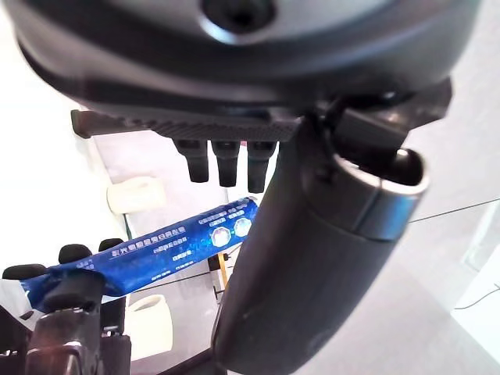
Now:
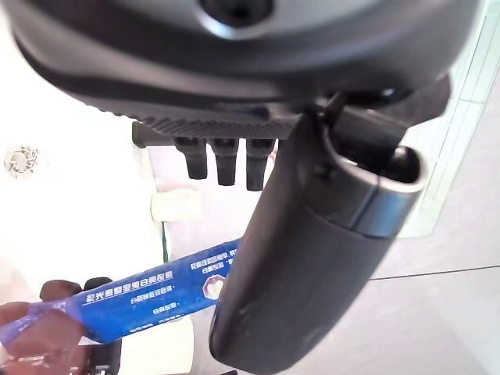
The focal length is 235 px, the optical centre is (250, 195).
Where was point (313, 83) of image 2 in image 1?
on the gripper
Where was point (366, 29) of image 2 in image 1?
on the gripper
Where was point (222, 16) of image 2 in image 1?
on the gripper
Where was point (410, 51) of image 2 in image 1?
on the gripper
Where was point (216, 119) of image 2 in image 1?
on the gripper
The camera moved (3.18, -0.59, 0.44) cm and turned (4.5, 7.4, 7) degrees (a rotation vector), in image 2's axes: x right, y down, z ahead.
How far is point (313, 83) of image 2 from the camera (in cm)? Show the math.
Same point in image 1: it moves with the camera, so can't triangulate
Estimated depth ≈ 5.0 cm
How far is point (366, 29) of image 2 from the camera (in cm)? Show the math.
Same point in image 1: it moves with the camera, so can't triangulate
Estimated depth ≈ 4.2 cm
